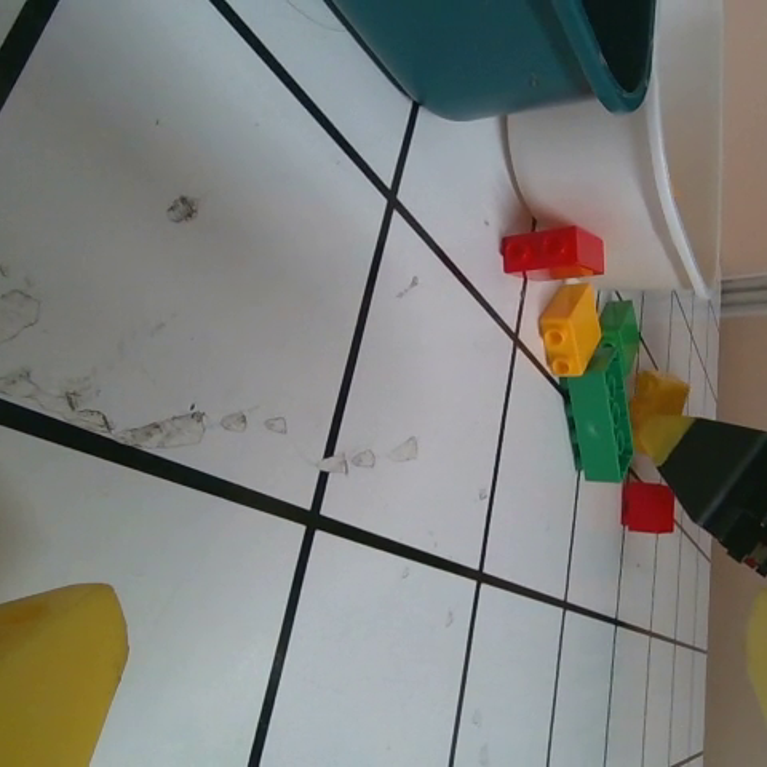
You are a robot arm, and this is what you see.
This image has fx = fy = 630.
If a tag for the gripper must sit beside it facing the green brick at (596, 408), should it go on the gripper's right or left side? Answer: Right.
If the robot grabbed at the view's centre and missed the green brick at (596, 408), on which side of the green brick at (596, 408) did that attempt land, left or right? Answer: Left.
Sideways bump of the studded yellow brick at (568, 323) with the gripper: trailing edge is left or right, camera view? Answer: Left.
